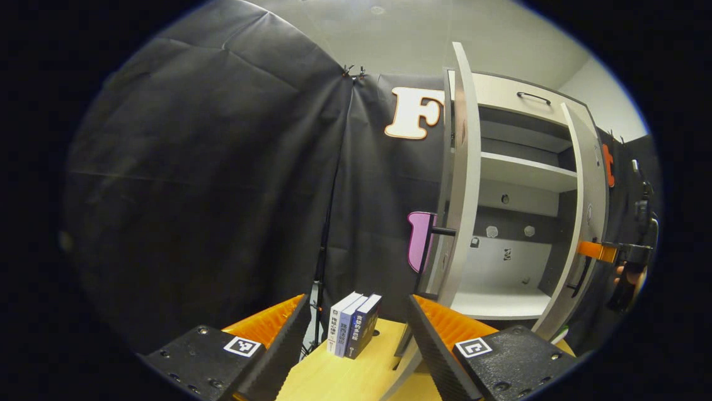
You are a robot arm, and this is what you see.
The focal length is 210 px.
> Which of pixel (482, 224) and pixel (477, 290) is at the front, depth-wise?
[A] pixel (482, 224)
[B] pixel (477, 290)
[B]
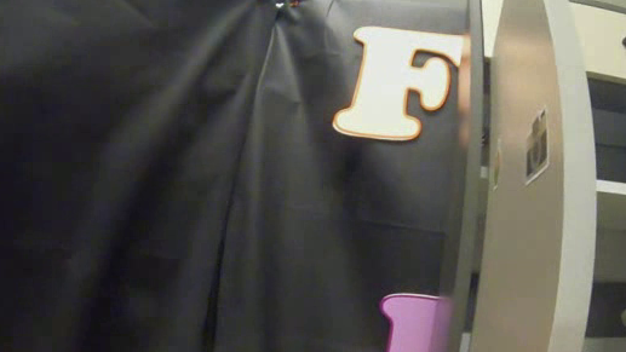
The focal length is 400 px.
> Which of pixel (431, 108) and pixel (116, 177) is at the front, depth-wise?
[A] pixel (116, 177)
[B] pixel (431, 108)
[A]
